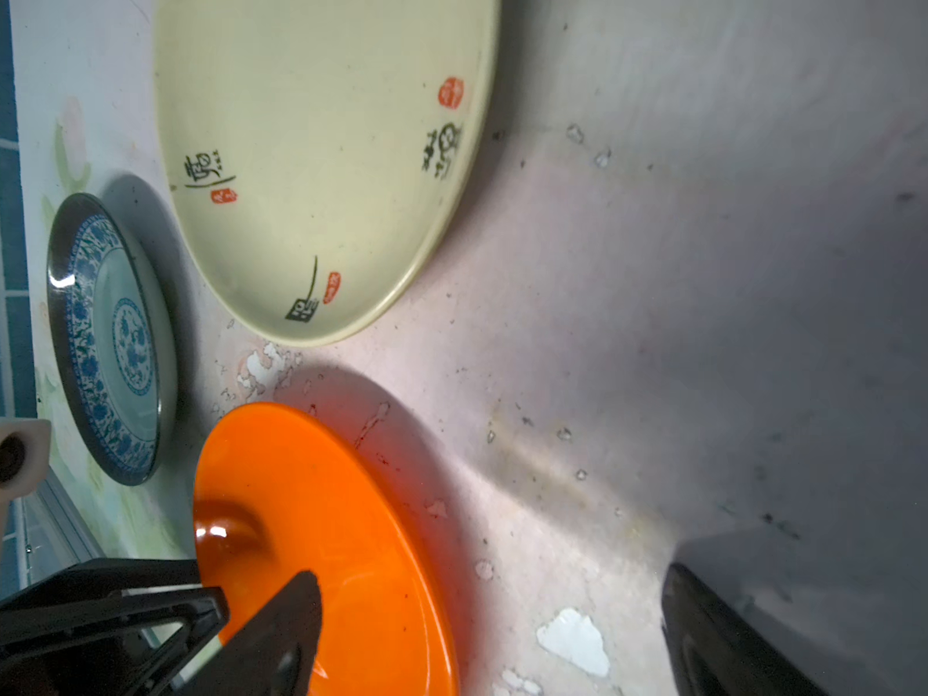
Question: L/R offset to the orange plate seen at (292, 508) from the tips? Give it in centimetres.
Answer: left by 7.9 cm

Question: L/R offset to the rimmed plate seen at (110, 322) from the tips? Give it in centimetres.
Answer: left by 23.2 cm

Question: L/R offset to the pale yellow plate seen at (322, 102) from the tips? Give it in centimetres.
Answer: left by 5.3 cm

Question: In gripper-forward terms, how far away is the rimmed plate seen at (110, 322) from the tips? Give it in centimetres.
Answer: 16.2 cm

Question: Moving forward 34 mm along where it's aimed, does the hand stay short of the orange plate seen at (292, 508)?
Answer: yes

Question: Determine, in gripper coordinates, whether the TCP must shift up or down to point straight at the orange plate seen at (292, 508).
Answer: down

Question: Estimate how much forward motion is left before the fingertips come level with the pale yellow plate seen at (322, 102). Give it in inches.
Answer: 3.4 in

